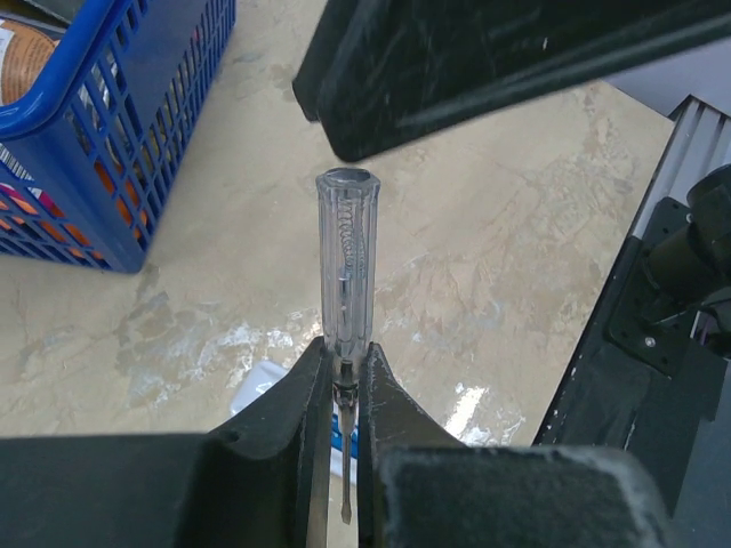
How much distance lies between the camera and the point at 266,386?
12.53 inches

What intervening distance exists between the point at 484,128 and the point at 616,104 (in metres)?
0.20

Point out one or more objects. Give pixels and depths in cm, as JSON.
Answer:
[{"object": "screwdriver", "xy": [346, 262], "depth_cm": 10.7}]

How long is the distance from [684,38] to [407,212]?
35.9 cm

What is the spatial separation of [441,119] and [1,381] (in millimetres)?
372

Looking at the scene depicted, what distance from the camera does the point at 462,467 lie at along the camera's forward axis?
0.105 ft

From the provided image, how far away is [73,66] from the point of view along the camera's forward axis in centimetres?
18.4

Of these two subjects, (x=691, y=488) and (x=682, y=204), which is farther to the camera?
(x=682, y=204)

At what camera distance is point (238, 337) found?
350mm

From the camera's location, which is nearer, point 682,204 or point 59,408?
point 59,408

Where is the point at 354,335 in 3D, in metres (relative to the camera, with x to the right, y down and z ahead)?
(-0.005, 0.015, 0.118)

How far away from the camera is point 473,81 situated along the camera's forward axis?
0.07 m

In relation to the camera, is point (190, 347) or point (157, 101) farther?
point (190, 347)

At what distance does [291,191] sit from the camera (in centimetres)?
41.7

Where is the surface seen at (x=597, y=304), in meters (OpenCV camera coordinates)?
(0.215, 0.025, 0.422)

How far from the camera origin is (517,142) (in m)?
0.49

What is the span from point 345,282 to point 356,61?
0.05 metres

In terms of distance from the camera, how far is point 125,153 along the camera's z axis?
0.28 meters
